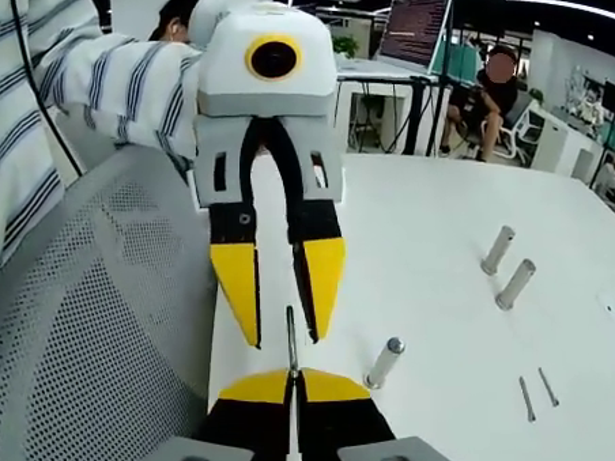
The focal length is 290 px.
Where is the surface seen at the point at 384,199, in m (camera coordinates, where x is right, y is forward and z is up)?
(0.124, 0.452, 0.051)

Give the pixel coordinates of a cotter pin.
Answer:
[291, 335]

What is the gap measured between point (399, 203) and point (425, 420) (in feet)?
1.08

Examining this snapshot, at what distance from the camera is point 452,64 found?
1.43 m

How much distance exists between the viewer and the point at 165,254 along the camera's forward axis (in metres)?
0.27

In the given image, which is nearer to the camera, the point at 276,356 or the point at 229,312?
the point at 276,356

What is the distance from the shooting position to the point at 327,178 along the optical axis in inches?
6.03

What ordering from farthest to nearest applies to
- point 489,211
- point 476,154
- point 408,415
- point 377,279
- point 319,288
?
point 476,154 > point 489,211 > point 377,279 > point 408,415 > point 319,288

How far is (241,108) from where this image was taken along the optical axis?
0.497ft

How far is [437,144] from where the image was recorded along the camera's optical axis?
6.748ft

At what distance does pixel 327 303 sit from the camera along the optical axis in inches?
5.04

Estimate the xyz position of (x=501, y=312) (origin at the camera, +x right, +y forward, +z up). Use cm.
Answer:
(23.3, 27.5, -9.2)

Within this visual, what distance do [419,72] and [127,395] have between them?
771mm

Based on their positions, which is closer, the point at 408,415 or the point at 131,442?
the point at 131,442

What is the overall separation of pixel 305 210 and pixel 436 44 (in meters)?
0.63

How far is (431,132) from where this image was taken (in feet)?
5.89

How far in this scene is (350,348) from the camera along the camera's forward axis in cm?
24.4

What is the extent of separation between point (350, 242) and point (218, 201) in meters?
0.25
